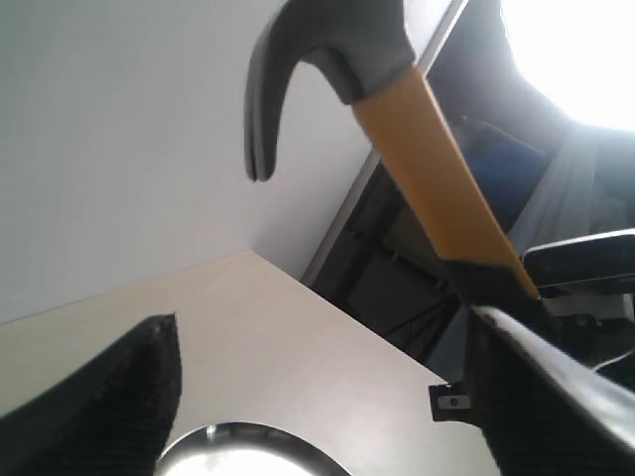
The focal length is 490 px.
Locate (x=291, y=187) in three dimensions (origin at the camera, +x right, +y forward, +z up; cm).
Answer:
(-5.3, 104.7, 6.0)

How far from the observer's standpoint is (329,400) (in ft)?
2.189

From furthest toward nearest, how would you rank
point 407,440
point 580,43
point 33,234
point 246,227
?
point 580,43, point 246,227, point 407,440, point 33,234

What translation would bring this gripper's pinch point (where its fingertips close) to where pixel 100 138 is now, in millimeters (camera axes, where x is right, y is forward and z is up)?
(-221, 382, 111)

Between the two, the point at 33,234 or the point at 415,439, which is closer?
the point at 33,234

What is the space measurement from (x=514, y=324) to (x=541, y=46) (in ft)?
5.118

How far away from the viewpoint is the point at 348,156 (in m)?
1.303

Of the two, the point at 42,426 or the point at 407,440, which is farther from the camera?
the point at 407,440

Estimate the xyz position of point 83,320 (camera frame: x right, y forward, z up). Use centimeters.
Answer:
(-27.4, 58.2, -12.4)

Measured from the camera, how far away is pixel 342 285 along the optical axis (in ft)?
8.362

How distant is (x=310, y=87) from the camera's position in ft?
2.884

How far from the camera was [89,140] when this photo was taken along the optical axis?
49.0 cm

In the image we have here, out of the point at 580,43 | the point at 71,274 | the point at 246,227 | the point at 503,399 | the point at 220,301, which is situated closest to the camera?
the point at 503,399

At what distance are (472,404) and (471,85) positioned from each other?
338.0cm

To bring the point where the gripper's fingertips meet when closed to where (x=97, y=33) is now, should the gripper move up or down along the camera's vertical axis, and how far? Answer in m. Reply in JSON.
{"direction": "up", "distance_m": 0.193}

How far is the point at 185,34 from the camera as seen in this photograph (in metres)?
0.530

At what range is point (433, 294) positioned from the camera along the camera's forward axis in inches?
136.52

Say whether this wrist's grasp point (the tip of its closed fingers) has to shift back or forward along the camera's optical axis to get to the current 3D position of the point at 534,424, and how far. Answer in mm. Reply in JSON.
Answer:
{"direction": "back", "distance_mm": 32}

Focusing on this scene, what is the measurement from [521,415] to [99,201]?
1.768 feet

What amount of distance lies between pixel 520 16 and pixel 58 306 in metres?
1.413

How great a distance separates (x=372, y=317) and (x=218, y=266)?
2006 mm

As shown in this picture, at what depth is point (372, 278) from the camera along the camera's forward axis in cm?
329.9

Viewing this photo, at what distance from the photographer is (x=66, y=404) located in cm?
7.9

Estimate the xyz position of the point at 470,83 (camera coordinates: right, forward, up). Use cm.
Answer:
(101.6, 322.3, 86.7)

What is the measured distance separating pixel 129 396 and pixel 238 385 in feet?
1.793

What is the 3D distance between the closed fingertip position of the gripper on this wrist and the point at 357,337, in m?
0.789

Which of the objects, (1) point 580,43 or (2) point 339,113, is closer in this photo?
(2) point 339,113
